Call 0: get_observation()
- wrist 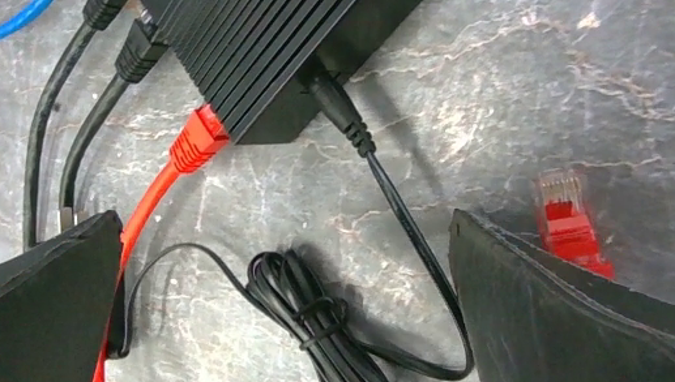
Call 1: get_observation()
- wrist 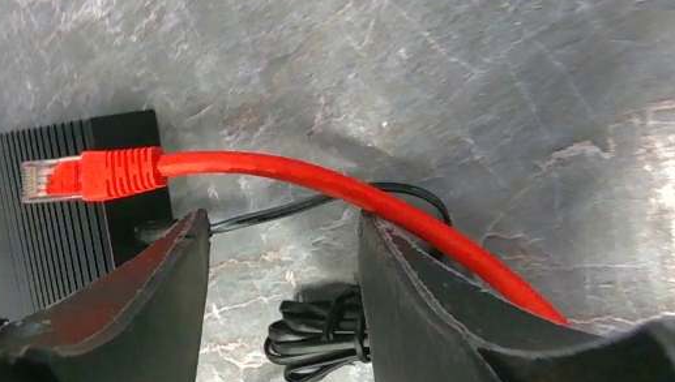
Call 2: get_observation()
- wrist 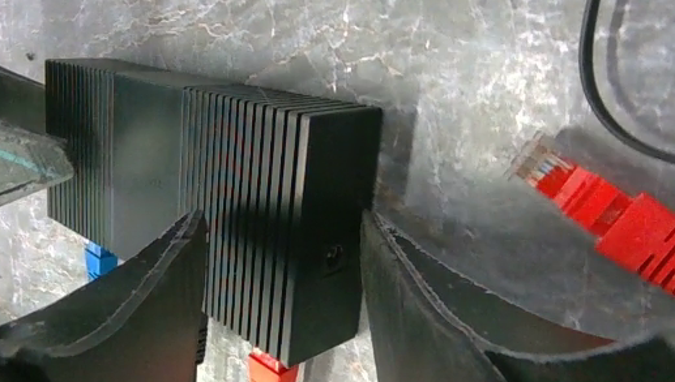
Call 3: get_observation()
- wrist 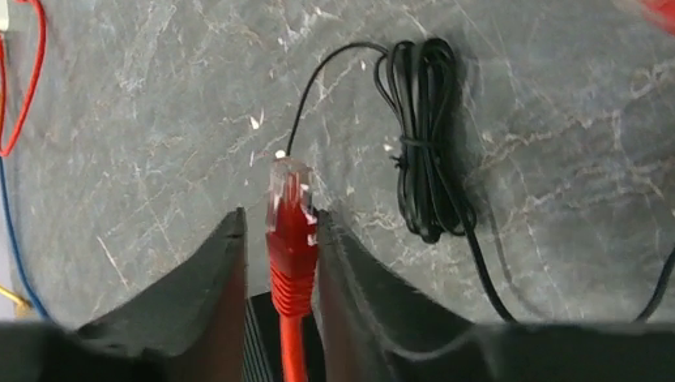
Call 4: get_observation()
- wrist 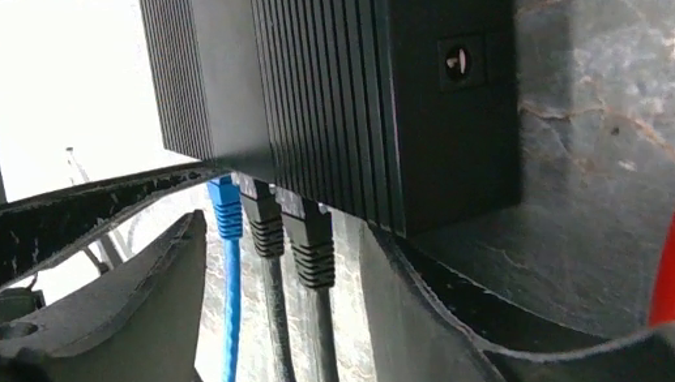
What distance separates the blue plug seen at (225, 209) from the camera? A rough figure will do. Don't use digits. twenty centimetres
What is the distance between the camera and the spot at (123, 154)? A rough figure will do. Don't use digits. forty-one centimetres
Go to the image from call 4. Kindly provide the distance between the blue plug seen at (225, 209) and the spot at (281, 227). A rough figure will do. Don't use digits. three centimetres
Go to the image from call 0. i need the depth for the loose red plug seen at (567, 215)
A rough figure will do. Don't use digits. fourteen centimetres
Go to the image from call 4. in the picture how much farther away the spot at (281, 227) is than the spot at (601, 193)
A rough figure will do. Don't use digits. nine centimetres
